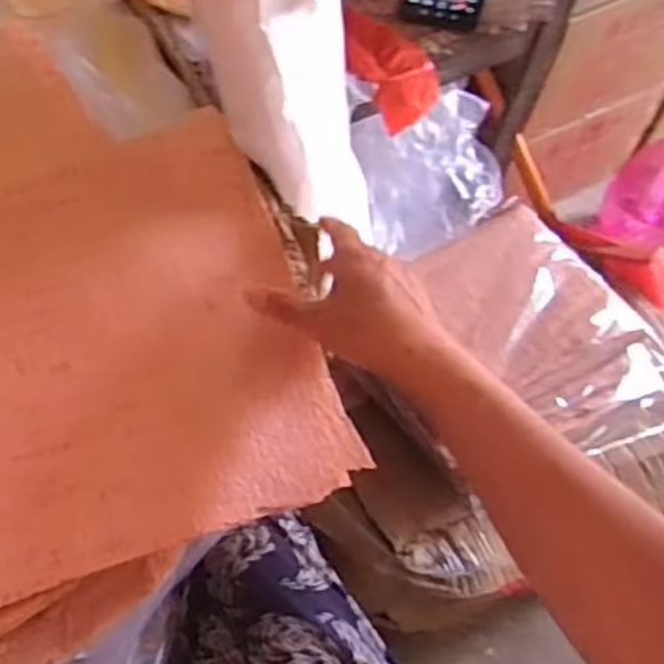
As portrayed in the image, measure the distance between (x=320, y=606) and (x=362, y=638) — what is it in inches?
1.40

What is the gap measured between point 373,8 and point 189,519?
1.807 feet

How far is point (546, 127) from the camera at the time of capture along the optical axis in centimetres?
112.0

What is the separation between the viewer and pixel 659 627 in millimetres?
373

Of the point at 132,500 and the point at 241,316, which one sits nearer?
the point at 132,500

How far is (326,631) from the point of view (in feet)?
1.79

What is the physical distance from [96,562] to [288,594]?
0.17 meters

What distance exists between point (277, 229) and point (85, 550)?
0.800 ft

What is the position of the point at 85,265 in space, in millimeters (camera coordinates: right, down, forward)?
(-167, -45, 495)

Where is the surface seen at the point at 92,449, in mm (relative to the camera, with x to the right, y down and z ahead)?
(-145, 70, 449)

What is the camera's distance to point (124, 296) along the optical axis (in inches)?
19.21

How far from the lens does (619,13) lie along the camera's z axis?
3.357 feet

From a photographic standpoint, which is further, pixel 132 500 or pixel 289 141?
pixel 289 141

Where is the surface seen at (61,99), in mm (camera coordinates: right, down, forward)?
(-206, -178, 549)

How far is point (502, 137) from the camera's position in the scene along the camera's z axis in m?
0.94

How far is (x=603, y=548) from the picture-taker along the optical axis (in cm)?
38.6

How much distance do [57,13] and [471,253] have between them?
530 mm

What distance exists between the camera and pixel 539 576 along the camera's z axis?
16.23 inches

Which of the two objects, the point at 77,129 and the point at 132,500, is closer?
the point at 132,500

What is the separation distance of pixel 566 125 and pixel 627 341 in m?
0.39

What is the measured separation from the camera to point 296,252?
0.54 meters
